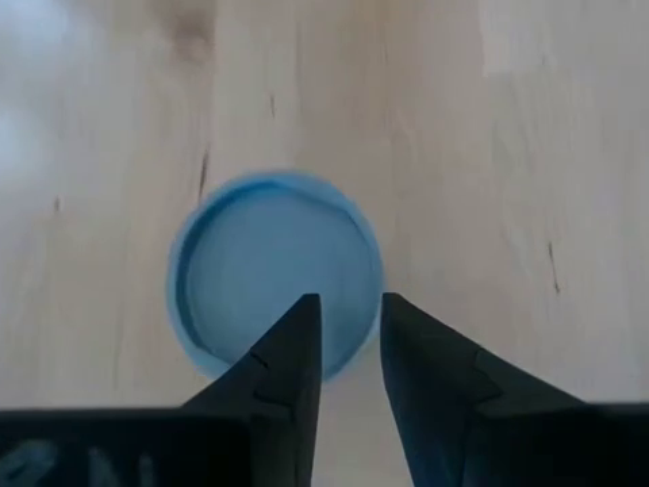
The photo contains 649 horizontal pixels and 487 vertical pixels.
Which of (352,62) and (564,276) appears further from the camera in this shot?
(352,62)

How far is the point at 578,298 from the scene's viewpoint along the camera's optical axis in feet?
0.604

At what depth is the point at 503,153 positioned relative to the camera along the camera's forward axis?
0.661 feet

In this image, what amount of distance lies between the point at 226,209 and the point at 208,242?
0.039 ft

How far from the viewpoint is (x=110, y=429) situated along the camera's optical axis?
1.30 inches

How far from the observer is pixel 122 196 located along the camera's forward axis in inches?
9.24

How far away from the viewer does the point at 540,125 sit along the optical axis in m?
0.201

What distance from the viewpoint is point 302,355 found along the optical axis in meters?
0.071

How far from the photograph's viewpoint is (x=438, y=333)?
8.2cm

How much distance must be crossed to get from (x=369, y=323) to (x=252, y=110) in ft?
0.489

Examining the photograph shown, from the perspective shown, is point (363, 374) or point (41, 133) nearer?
point (363, 374)

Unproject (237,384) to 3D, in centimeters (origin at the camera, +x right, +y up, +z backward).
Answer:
(-1.2, -2.0, -6.1)

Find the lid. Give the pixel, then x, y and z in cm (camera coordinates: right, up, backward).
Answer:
(276,276), at (-1.5, -1.0, -13.4)

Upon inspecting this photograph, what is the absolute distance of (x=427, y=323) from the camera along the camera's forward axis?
86 millimetres

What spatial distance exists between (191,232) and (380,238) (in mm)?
96

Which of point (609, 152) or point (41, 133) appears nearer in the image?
point (609, 152)

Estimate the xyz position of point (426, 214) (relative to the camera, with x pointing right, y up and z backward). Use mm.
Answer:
(47, 13, -202)

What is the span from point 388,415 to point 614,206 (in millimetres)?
131
